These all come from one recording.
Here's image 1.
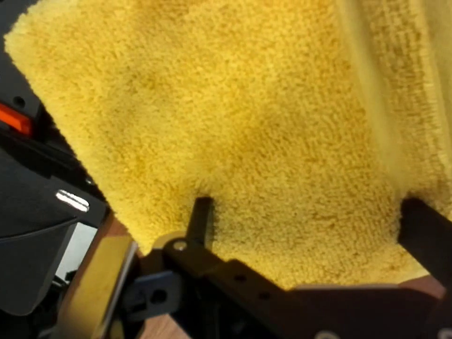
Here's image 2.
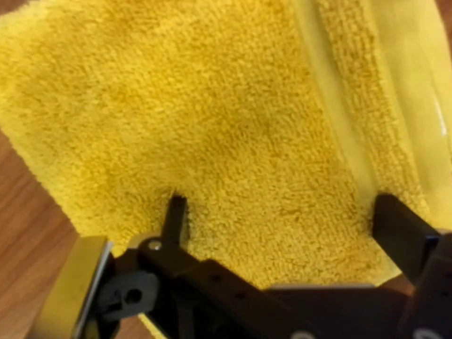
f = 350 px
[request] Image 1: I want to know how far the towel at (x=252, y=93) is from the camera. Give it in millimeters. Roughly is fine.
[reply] 140
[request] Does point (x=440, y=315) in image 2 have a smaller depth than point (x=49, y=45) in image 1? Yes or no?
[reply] yes
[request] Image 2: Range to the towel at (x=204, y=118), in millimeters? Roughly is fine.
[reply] 150
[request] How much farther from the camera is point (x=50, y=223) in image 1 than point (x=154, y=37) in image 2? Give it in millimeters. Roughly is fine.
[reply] 119
